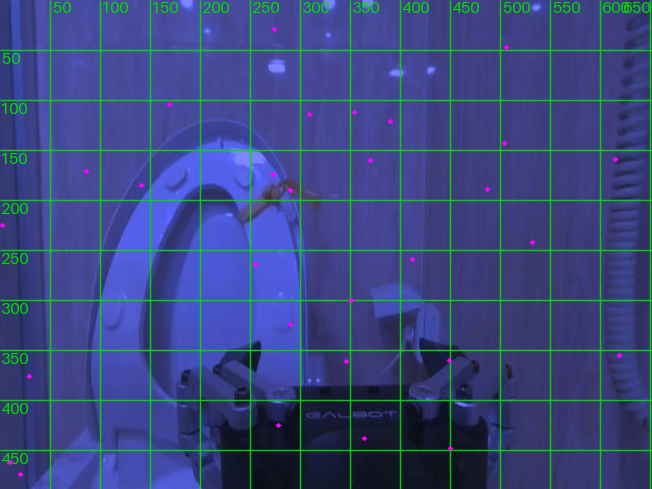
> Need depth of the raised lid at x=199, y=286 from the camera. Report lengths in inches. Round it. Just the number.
25
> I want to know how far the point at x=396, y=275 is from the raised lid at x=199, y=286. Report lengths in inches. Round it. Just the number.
21
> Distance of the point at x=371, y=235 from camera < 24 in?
nope
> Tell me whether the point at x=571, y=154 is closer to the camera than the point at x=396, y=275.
yep
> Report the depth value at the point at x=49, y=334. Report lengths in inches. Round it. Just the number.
35
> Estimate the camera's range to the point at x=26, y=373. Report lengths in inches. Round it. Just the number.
35
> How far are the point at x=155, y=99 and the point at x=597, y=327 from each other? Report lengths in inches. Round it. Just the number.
40
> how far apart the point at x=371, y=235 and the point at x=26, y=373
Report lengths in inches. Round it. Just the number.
39
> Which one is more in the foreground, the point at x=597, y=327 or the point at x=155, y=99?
point at x=597, y=327
